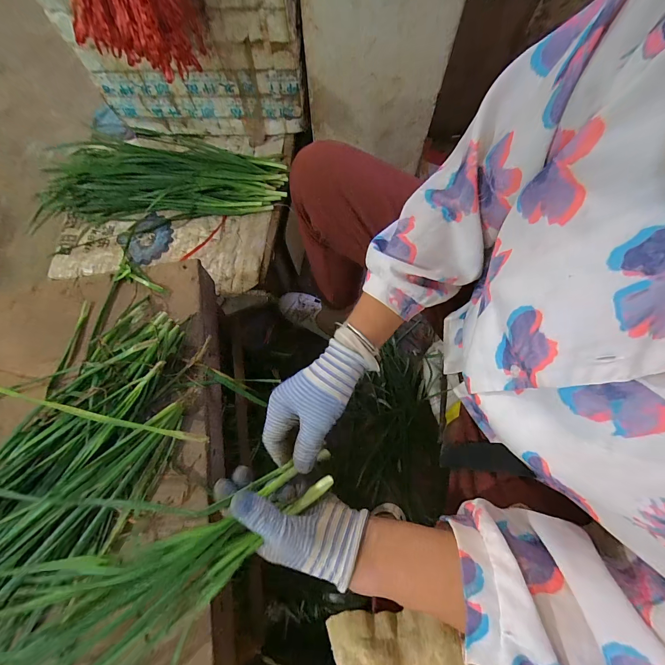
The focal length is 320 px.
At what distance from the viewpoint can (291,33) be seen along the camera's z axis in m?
0.547

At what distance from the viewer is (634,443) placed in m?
0.182

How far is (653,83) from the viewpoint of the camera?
0.150m

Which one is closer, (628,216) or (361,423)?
(628,216)

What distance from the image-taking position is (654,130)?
155mm

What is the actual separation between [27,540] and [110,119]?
877 mm

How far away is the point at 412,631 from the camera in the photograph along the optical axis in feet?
0.969

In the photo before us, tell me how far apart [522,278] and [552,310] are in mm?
38

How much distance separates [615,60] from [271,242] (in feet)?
1.769

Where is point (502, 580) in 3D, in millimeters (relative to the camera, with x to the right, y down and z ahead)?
(132, 193, 245)

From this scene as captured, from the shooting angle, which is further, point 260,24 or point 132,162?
point 132,162

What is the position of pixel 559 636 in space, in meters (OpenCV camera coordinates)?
(0.165, 0.222, 0.230)

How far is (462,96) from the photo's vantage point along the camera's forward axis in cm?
88.6

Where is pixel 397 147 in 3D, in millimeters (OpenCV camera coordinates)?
(154, -438, 749)

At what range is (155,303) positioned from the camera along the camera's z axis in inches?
18.13

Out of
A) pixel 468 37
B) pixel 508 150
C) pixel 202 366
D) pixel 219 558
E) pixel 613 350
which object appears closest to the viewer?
pixel 613 350

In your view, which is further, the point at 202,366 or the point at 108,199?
the point at 108,199

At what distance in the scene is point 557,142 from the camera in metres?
0.218

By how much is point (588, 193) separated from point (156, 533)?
504mm

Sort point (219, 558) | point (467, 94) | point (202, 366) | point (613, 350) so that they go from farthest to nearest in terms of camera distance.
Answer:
point (467, 94) > point (202, 366) > point (219, 558) > point (613, 350)

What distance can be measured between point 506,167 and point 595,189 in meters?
0.089

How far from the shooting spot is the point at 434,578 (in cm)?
26.8

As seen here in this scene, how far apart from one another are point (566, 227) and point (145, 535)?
0.500 meters
